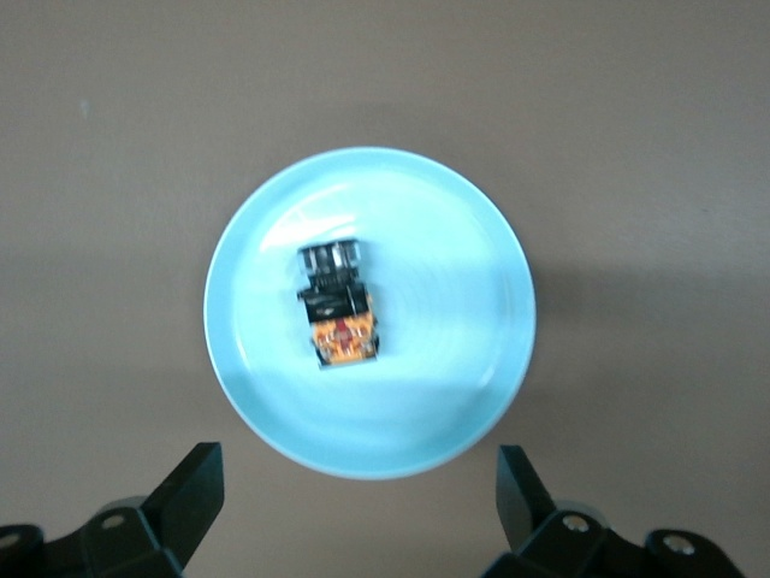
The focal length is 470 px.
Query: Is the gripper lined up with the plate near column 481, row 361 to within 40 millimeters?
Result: No
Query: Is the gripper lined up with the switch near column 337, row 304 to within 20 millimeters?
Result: No
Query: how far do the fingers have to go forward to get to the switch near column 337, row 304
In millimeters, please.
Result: I'd say 89 millimeters.
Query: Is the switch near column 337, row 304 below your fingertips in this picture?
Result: No.
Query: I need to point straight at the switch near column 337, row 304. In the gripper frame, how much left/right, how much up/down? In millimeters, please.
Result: It's 17 millimeters left and 49 millimeters up.
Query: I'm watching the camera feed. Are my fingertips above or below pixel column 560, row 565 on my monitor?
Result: The fingertips appear above pixel column 560, row 565 in the picture.
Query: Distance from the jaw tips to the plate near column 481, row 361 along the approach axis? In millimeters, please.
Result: 112 millimeters along the approach axis.
